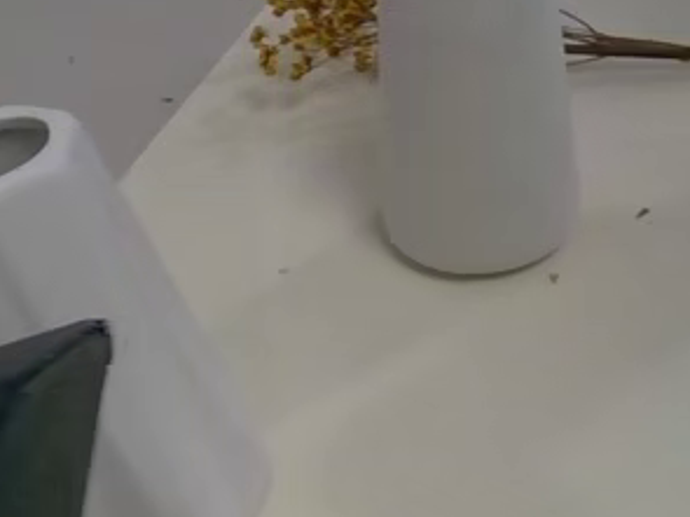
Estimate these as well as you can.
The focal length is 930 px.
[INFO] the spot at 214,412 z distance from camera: 26.8 cm
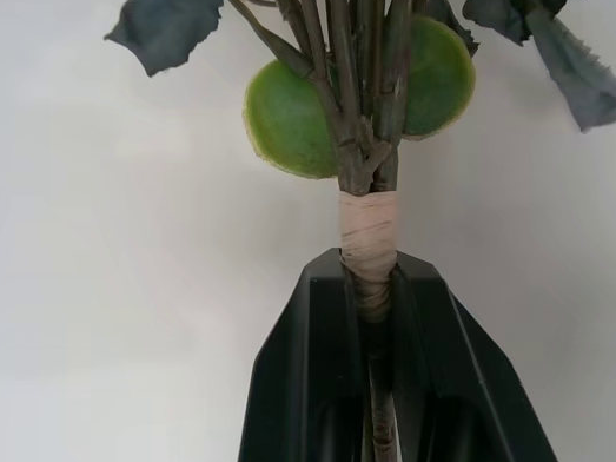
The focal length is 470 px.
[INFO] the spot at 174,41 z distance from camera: 9.3 cm
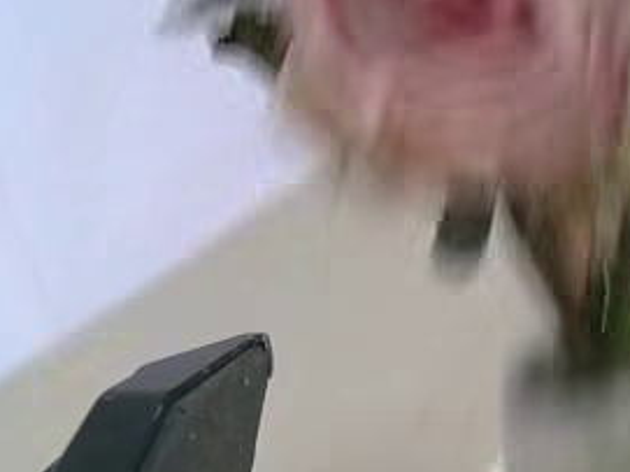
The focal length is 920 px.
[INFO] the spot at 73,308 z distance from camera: 71.2 cm
